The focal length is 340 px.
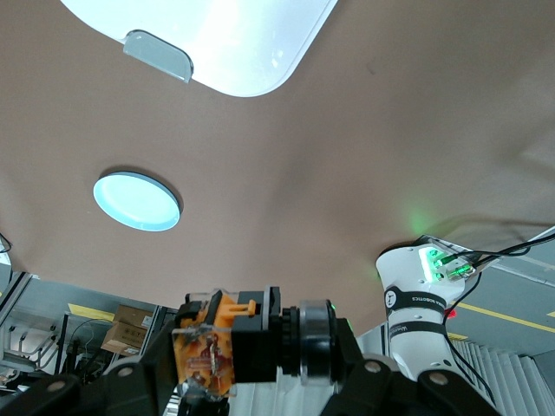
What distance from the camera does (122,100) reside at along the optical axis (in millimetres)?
554

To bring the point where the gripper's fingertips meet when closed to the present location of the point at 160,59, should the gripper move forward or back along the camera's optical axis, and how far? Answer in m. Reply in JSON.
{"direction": "forward", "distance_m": 0.158}

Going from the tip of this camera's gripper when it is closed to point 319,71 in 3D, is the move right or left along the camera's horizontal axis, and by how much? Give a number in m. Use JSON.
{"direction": "right", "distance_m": 0.069}

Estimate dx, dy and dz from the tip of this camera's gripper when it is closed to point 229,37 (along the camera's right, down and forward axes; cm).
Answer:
(-3.5, -21.8, 14.2)

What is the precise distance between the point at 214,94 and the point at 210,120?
53 mm

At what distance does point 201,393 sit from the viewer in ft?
0.439

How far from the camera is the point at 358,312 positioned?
110.5 cm

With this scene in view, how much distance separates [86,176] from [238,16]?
0.574 meters

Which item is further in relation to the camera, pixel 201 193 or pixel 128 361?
pixel 201 193

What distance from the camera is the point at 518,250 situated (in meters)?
0.726

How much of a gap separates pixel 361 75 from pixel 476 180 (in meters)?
0.311

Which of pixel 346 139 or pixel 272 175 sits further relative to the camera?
pixel 272 175

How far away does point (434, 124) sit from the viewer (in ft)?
1.741

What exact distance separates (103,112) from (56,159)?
19.5 cm

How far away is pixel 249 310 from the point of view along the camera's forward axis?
13.7 cm

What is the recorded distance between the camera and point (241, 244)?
0.861 metres

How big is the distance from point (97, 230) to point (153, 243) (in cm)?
14.7

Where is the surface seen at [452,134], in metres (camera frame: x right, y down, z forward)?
(0.281, -0.121, 0.542)

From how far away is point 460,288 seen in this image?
28.02 inches

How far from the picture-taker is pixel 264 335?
5.01 inches

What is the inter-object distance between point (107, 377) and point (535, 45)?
563 millimetres

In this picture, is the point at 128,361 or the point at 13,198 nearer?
the point at 128,361

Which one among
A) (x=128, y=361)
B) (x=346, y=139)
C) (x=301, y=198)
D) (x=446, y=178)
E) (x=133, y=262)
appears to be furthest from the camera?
(x=133, y=262)

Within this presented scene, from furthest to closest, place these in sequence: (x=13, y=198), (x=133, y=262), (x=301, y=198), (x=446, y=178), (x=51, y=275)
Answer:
(x=51, y=275) → (x=133, y=262) → (x=13, y=198) → (x=301, y=198) → (x=446, y=178)

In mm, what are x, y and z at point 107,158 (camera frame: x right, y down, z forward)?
(-341, -102, 663)

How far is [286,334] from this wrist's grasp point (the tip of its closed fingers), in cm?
3.4

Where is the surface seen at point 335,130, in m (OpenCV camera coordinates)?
(0.093, -0.131, 0.558)
